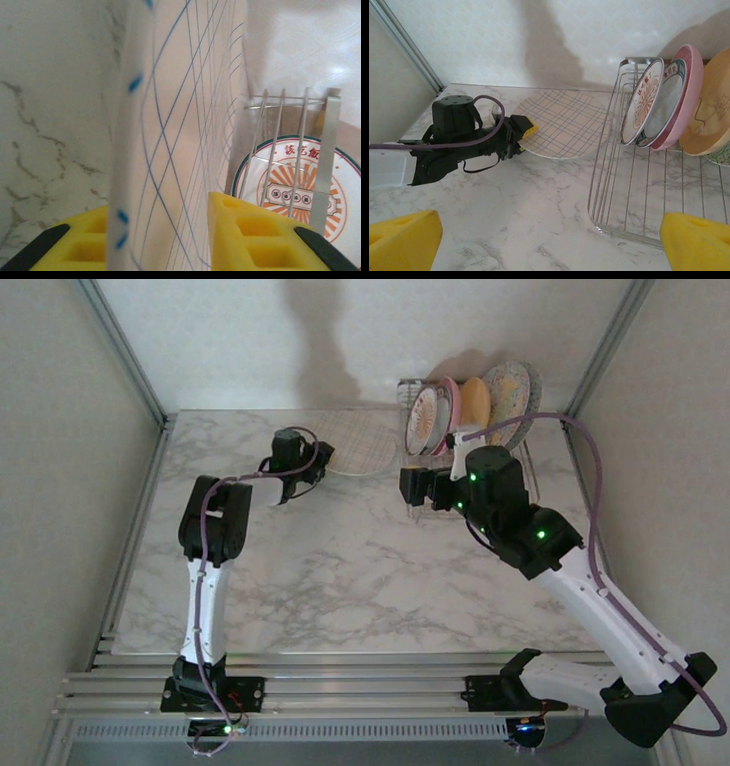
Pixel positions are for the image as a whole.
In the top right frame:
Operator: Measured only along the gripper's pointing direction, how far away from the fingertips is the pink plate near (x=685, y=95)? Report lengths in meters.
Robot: Something like 0.255m.
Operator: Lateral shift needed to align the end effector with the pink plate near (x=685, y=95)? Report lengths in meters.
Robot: 0.199m right, more or less.
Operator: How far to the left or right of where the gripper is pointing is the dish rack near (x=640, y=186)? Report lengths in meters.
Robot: From here, 0.178m right.
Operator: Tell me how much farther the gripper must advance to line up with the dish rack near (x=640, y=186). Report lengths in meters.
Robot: The dish rack near (x=640, y=186): 0.292m.
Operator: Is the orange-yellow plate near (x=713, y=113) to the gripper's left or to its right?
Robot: Right, as far as I can tell.
